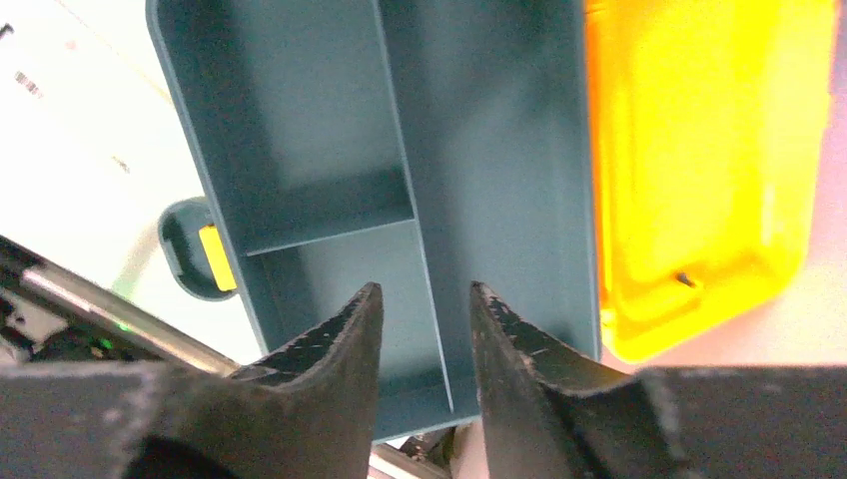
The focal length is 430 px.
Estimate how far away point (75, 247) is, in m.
0.287
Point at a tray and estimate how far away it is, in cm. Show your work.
Pixel: (384, 117)
Endpoints: (214, 222), (591, 202)
Span in pixels = sqrt((591 - 214)**2 + (222 - 202)**2) = 378 px
Real span ~ 15.7 cm
Distance = focal length * real span / span in pixels = 430 * 15.7 / 378 = 17.9 cm
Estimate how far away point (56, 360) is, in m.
0.278
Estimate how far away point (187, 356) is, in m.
0.321
